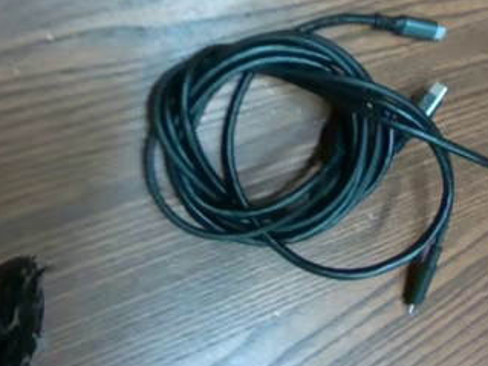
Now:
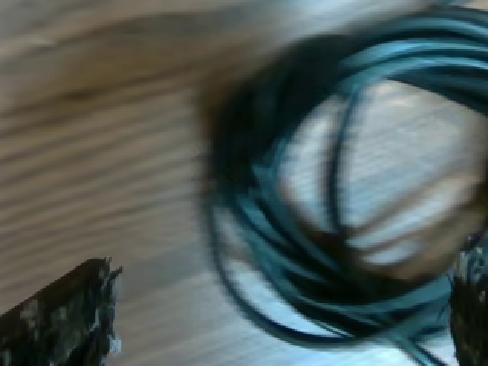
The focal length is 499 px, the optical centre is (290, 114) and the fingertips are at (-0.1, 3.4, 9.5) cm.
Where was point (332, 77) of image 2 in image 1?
[226, 66]
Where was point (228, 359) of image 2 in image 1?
[152, 263]
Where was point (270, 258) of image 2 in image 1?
[188, 177]
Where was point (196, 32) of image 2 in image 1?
[146, 39]
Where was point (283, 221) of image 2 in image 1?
[196, 155]
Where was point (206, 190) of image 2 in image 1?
[145, 139]
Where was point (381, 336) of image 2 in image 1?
[258, 234]
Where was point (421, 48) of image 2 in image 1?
[278, 54]
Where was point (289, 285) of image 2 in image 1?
[199, 199]
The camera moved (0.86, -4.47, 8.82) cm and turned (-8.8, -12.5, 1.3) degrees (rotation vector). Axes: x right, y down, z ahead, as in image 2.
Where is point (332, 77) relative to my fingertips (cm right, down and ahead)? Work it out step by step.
Match in image 1: (226, 66)
Lens distortion: small
Without the rotation = (226, 66) rotated by (8.8, 12.5, -1.3) degrees = (333, -13)
Shift in y = -13 − 77 = -90 px
Pixels from centre = -13 − 114 = -127 px
Depth = (focal length × move down − pixels from centre × move ahead) ÷ shift = (499 × (-4.47) − (-127) × 8.82) ÷ (-90) = (-2230.53 − (-1120.14)) ÷ (-90) = -1110.39 ÷ (-90) = 12.3 cm
Right of the camera = (x − centre x) × depth ÷ focal length = (332 − 290) × 12.3 ÷ 499 = 1.0 cm
Down from the camera = (y − centre y) × depth ÷ focal length = (77 − 114) × 12.3 ÷ 499 = -0.9 cm
Offset = (right, down, depth) − fingertips = (1.0, -0.9, 12.3) − (-0.1, 3.4, 9.5) = (1.1, -4.3, 2.8) cm
Would the fingertips close on that exact spot? no
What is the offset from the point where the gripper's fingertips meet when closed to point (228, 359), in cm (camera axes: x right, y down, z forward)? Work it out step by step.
Match in image 1: (152, 263)
Lens distortion: small
Without the rotation = (152, 263) rotated by (8.8, 12.5, -1.3) degrees = (269, 180)
Shift in y = 180 − 359 = -179 px
Pixels from centre = 180 − 114 = 66 px
Depth = (focal length × move down − pixels from centre × move ahead) ÷ shift = (499 × (-4.47) − 66 × 8.82) ÷ (-179) = (-2230.53 − 582.12) ÷ (-179) = -2812.65 ÷ (-179) = 15.7 cm
Right of the camera = (x − centre x) × depth ÷ focal length = (228 − 290) × 15.7 ÷ 499 = -2.0 cm
Down from the camera = (y − centre y) × depth ÷ focal length = (359 − 114) × 15.7 ÷ 499 = 7.7 cm
Offset = (right, down, depth) − fingertips = (-2.0, 7.7, 15.7) − (-0.1, 3.4, 9.5) = (-1.9, 4.3, 6.2) cm
Would the fingertips close on that exact spot? no
